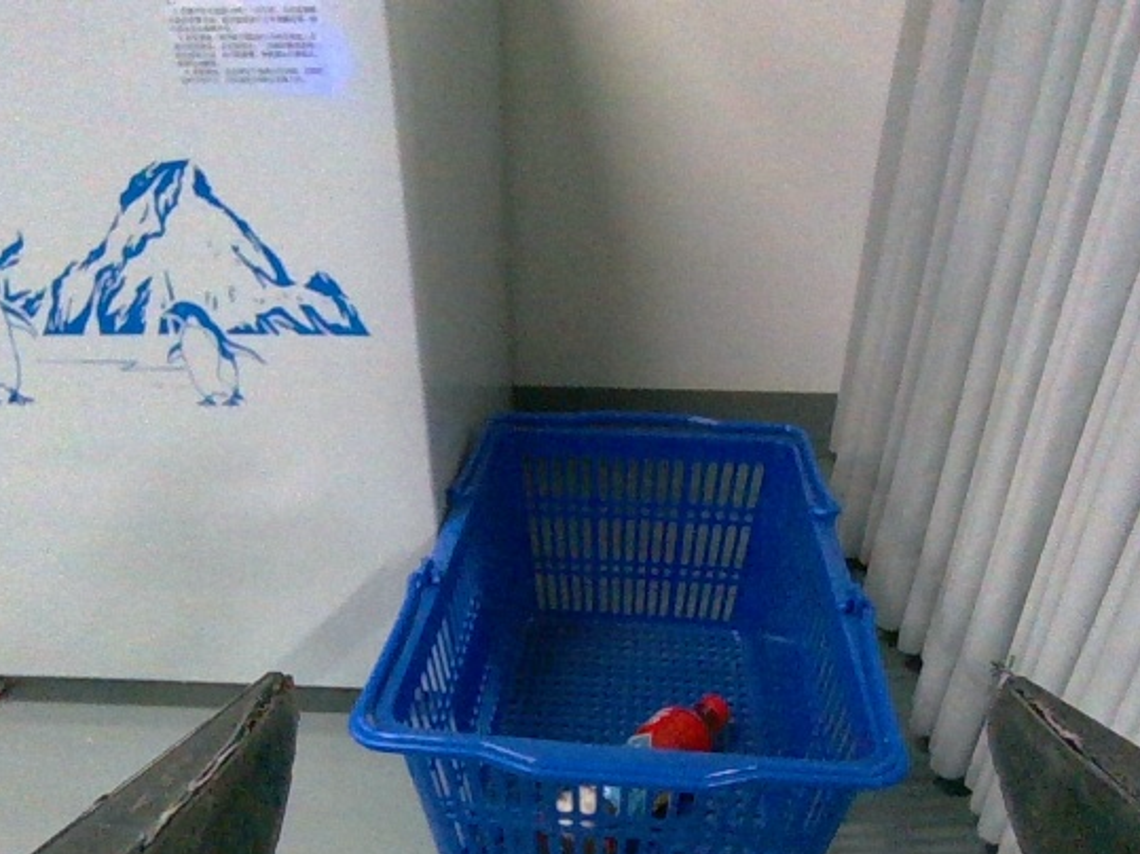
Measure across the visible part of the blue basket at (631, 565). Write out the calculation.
Real size ≈ 33.8 cm
Edge pixels: (383, 652), (886, 696)
Size in pixels = √((886 - 383)² + (696 - 652)²) = 505 px
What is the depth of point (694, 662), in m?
0.91
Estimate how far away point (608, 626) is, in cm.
95.7
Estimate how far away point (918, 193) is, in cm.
85.6
